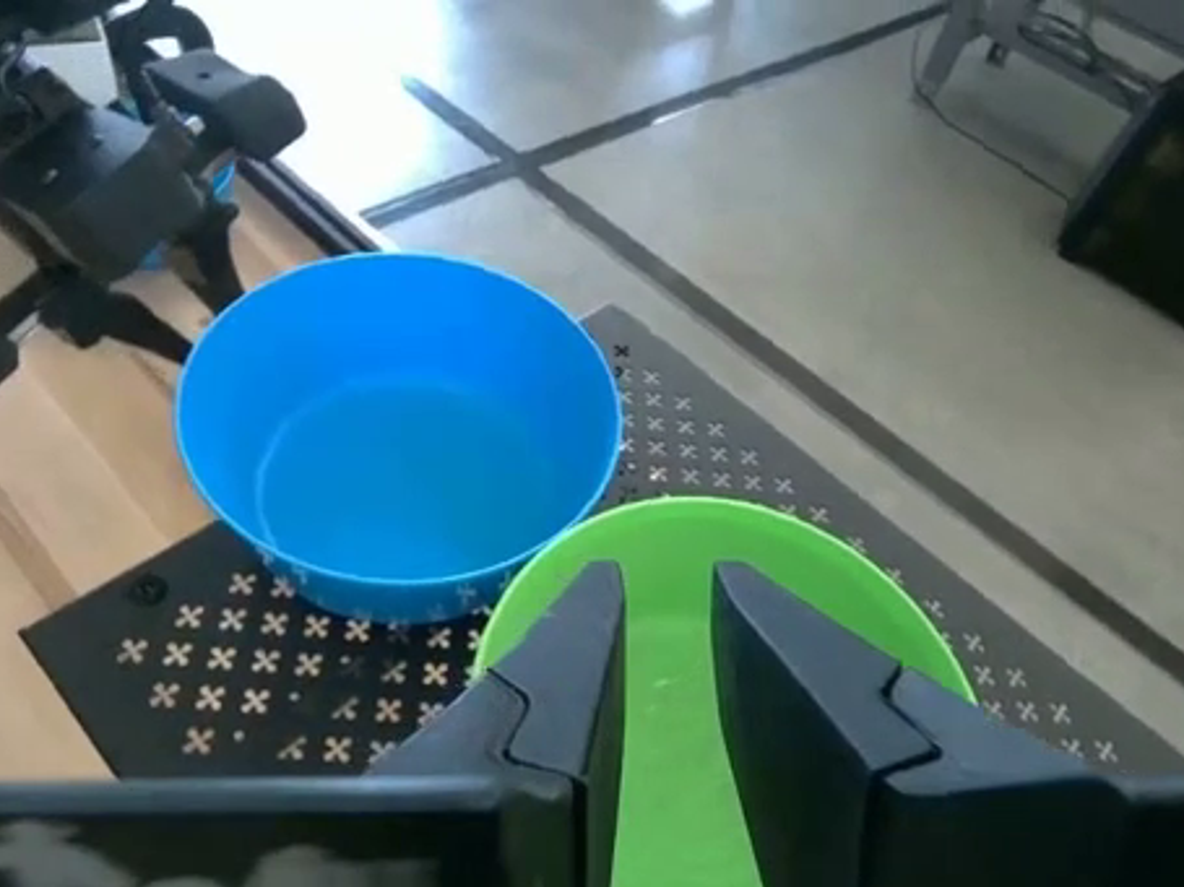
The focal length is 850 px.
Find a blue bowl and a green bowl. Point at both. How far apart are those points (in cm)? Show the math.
Blue bowl: pixel (396, 401), depth ≈ 28.3 cm
Green bowl: pixel (688, 875), depth ≈ 20.9 cm
Offset across the image ≈ 15.2 cm
Depth offset = 28.3 − 20.9 = 7.4 cm
Total distance = √(offset across the image² + depth offset²) = √(15.2² + 7.4²) = 16.9 cm
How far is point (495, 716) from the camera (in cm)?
6.7
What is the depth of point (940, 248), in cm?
226.4
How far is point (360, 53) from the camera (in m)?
2.352
